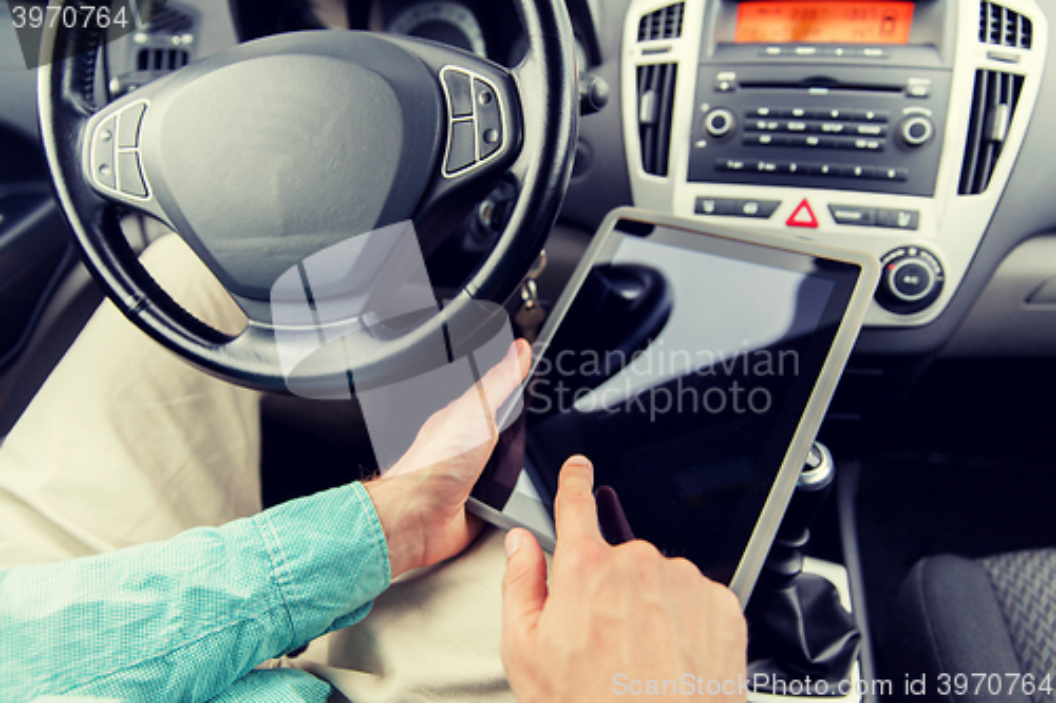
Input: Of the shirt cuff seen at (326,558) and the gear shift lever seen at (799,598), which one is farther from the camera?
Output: gear shift lever
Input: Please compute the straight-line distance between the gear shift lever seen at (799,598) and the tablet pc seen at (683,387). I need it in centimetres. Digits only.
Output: 18.8
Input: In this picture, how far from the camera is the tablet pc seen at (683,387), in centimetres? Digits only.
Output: 54.5
